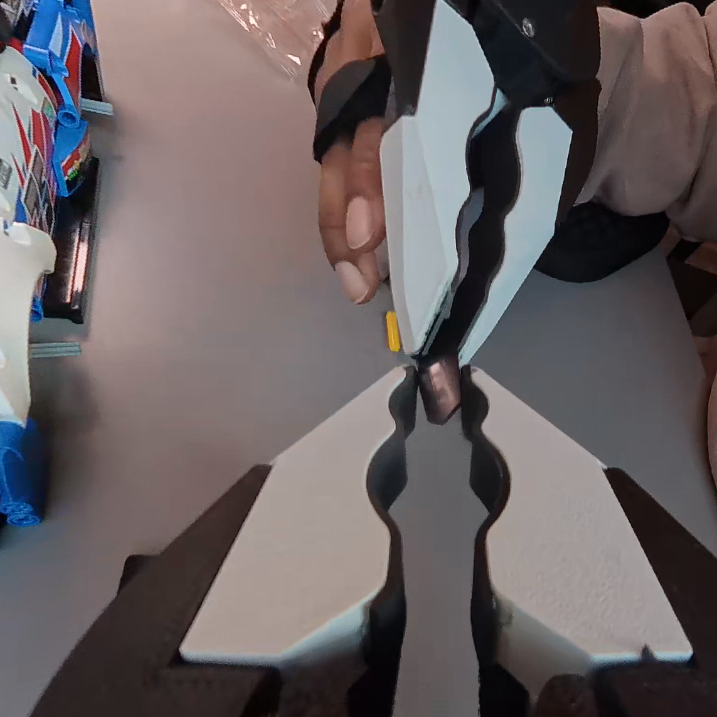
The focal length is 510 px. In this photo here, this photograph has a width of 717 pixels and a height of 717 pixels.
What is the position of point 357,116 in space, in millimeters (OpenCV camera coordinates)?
(2, -76, 175)

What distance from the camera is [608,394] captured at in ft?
0.832

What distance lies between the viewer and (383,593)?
0.225 ft

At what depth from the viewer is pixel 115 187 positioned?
0.884ft

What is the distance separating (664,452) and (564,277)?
0.127 meters

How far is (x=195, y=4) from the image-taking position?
0.418 metres

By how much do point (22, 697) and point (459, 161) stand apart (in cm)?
18.3

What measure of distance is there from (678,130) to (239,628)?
1.172 feet

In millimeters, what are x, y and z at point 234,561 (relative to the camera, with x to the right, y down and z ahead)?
(-18, 31, 77)

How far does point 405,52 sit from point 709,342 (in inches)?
12.00

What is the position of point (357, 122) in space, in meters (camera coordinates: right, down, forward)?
(0.003, -0.074, 0.175)

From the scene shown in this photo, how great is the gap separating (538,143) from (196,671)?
177 mm

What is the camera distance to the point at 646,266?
349 millimetres

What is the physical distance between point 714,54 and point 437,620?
361 mm

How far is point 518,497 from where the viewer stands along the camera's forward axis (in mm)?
83

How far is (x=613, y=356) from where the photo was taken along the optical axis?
276 millimetres

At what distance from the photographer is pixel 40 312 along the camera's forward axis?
0.205 meters

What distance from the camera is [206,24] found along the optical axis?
1.323ft
